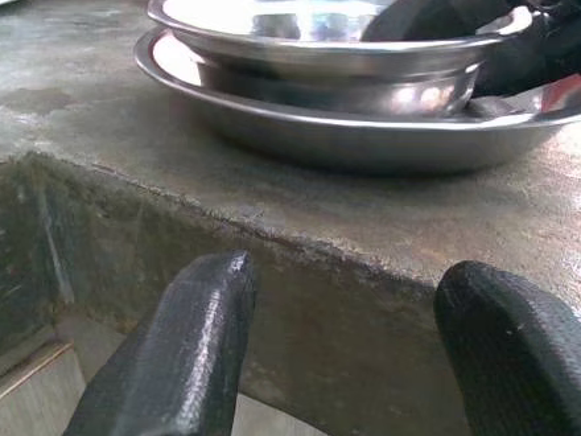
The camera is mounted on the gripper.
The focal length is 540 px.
How far off is pixel (478, 345) from whoever took this picture?
About 8.0 cm.
Please give distance of pixel (527, 353) from pixel (219, 186).
About 12.4 cm.
How far does pixel (292, 226) lie from the point of view of this shot?
About 15.5 cm.
